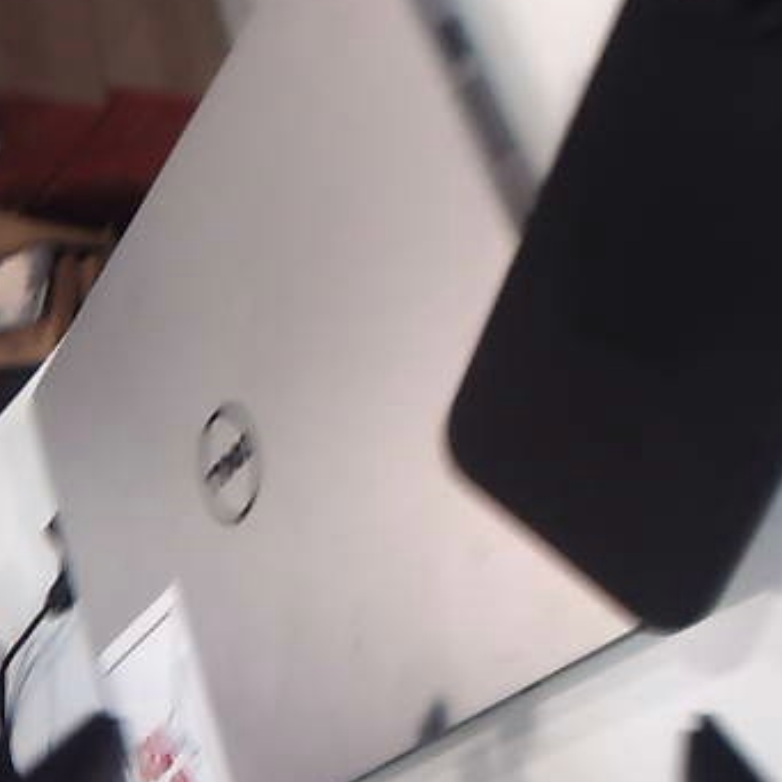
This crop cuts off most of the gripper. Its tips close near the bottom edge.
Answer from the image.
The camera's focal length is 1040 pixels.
**What's the lateral misalignment of the phone at (x=773, y=191) relative to the jaws (metres)? No need to be exact. Tell me briefly.**
Just about 0.06 meters right.

**find the forward offset of the phone at (x=773, y=191) from the fingertips along the tool axis
Report lengths in metres. No need to be exact. Tell me briefly.**
0.13 meters in the pointing direction.

